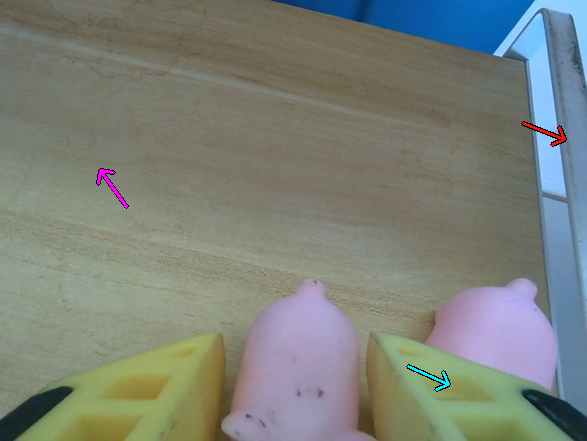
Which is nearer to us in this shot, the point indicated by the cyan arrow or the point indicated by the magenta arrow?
The point indicated by the cyan arrow is the nearer one.
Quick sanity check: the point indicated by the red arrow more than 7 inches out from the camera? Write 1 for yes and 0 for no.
0
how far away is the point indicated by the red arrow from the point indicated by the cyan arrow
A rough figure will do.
Just about 4 inches.
